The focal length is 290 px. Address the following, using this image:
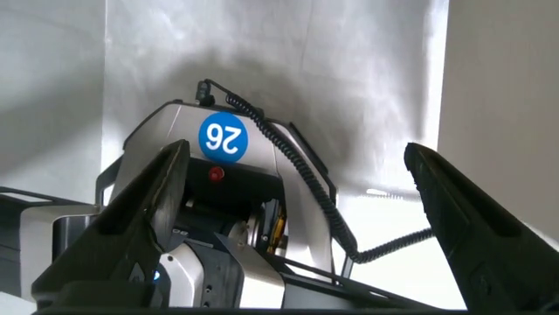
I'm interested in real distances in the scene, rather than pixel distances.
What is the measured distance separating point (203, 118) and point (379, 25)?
47.7 centimetres

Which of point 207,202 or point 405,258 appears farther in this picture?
point 405,258

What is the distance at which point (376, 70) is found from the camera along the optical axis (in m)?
0.707

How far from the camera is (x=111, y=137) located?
0.886 metres

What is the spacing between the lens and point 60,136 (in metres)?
0.776

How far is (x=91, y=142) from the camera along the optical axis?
2.840 ft

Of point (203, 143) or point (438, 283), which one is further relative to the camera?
point (438, 283)

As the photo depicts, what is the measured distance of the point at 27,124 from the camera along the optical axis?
68.8 cm

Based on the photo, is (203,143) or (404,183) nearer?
(203,143)

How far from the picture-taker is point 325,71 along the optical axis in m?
0.725

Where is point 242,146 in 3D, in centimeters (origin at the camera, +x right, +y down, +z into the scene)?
(-6.8, -1.9, 53.7)

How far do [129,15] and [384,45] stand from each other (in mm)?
698

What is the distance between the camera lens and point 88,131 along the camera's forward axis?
85.1 cm

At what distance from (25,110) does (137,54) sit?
1.008 ft

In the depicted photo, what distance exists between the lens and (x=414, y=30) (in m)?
0.679

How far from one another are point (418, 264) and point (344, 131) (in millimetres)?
416

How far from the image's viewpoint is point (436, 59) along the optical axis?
0.676 meters

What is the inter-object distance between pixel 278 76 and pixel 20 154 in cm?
66.2

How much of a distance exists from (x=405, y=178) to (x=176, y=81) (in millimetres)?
678

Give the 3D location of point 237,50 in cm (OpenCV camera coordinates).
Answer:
(-11.0, -28.2, 75.9)

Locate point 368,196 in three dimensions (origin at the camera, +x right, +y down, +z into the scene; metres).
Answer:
(0.241, 0.107, 0.767)
